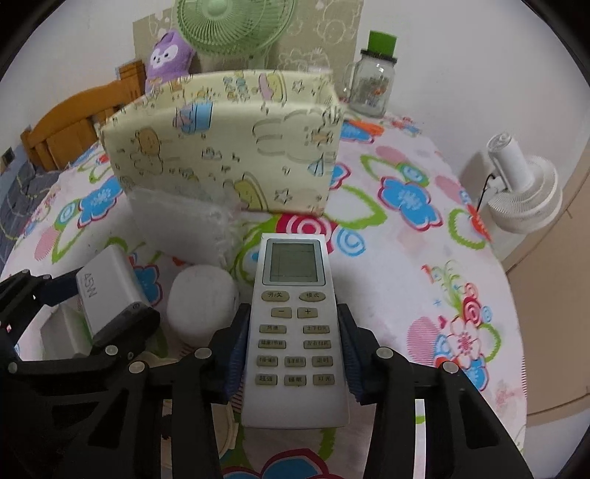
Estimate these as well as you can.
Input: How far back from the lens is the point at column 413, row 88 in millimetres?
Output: 410 millimetres.
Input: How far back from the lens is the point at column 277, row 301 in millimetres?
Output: 112 millimetres.
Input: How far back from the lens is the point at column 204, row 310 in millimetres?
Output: 122 millimetres.
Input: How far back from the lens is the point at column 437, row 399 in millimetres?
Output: 53 millimetres.
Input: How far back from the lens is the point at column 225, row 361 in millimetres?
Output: 72 millimetres.
